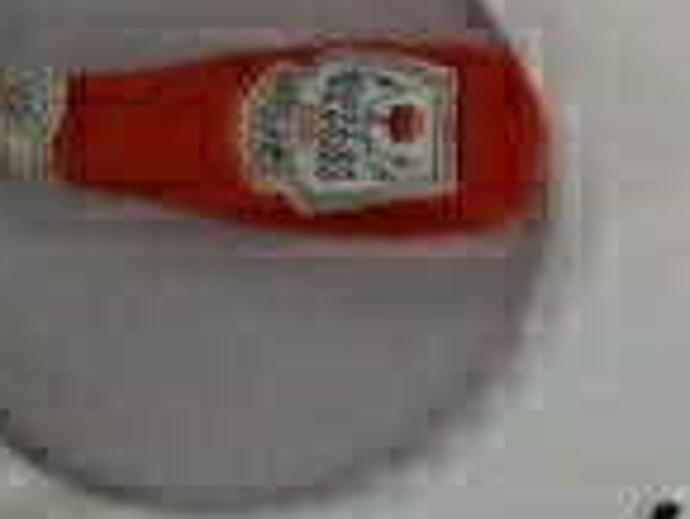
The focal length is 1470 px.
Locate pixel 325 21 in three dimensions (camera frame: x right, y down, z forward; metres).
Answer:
(-0.007, -0.092, 0.583)

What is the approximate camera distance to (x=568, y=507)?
0.560m

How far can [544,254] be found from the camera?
0.567m

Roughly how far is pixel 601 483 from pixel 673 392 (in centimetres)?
4.5

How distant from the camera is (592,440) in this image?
560 millimetres

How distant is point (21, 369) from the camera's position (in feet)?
1.948

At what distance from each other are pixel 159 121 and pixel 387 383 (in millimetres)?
129

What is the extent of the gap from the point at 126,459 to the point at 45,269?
0.261 ft

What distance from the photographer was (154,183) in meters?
0.549

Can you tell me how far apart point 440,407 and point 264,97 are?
13.8 cm

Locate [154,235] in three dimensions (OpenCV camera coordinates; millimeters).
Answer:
(-72, -9, 591)

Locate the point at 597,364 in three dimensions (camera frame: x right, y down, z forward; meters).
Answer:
(0.096, 0.040, 0.562)

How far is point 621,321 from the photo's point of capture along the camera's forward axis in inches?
22.09

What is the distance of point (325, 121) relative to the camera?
19.97 inches

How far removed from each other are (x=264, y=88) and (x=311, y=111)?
21mm

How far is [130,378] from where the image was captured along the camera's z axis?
58.9 centimetres

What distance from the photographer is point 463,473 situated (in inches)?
22.36

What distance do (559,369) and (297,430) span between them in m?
0.103
